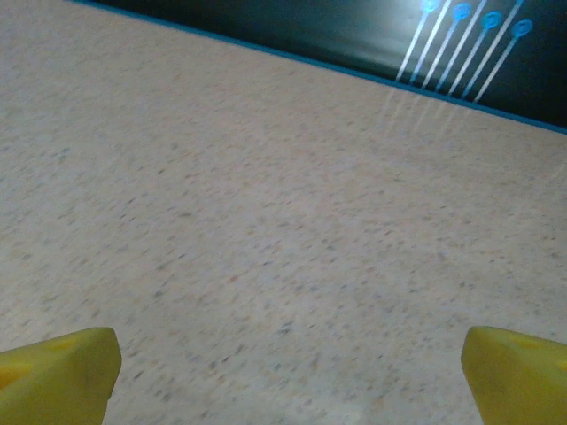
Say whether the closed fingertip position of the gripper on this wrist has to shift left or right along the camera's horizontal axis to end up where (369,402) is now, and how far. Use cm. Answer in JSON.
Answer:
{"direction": "right", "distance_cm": 4.2}

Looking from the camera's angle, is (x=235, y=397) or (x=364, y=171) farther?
(x=364, y=171)

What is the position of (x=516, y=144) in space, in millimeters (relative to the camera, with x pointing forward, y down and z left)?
(390, -81, -264)

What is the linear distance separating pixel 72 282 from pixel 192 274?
2.55 inches

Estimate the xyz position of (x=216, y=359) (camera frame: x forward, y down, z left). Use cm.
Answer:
(17.6, 7.3, 3.5)

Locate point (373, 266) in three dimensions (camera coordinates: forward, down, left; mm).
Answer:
(235, 34, -60)

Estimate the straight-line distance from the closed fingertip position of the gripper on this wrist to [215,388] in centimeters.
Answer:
9.5

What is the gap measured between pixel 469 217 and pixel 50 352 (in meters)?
0.297

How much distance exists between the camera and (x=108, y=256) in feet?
0.669

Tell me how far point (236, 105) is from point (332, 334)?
236 mm

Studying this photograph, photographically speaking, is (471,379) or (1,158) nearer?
(471,379)

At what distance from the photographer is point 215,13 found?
454 millimetres

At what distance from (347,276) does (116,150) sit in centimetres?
19.7

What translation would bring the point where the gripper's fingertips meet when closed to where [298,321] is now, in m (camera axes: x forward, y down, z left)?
(0.105, 0.026, -0.006)

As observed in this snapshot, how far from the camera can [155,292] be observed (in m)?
0.194

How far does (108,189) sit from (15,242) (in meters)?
0.062

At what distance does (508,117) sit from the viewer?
0.452m

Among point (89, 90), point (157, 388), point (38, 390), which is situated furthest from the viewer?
point (89, 90)

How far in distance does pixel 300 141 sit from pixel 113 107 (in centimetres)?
16.7

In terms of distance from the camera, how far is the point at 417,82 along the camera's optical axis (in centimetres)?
46.3

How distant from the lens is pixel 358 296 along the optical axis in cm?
21.7

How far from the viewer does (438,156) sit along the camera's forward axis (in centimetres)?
34.3

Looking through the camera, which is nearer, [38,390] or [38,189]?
[38,390]

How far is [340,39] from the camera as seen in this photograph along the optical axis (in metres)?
0.445

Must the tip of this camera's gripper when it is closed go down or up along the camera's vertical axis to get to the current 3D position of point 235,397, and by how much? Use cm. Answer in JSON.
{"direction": "down", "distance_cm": 5.3}

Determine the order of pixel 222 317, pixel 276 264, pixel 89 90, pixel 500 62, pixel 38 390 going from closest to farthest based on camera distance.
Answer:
pixel 38 390 < pixel 222 317 < pixel 276 264 < pixel 89 90 < pixel 500 62

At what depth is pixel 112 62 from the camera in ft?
1.151
